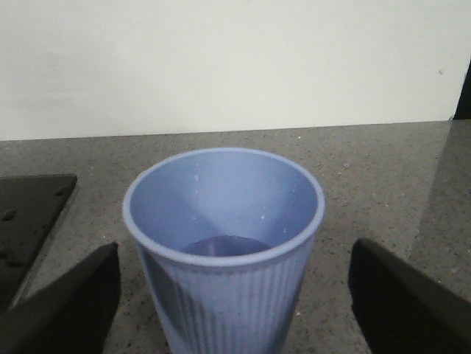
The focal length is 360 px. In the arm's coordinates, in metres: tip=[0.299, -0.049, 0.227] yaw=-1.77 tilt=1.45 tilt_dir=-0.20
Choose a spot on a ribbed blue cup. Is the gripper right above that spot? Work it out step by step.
Ribbed blue cup: pixel (225, 296)
Where the gripper would land: (240, 270)
Gap right in the picture ≈ -0.006 m
Gap up in the picture ≈ 0.005 m (measured in the arm's xy plane; from this camera angle, the point appears below the landing spot)
Picture right, in the arm's axes = (cos(yaw), sin(yaw)) = (cos(-1.77), sin(-1.77)) = (-0.198, -0.980)
Picture up, in the arm's axes = (-sin(yaw), cos(yaw)) = (0.980, -0.198)
Move = gap right × picture right + gap up × picture up = -0.006 × (-0.198, -0.980) + 0.005 × (0.980, -0.198) = (0.006, 0.005) m
New position = tip + move = (0.299, -0.049) + (0.006, 0.005) = (0.305, -0.044) m
Distance to move = √(0.006² + 0.005²) = 0.008 m
Lined up (within 0.02 m)? 0.008 < 0.02, so yes
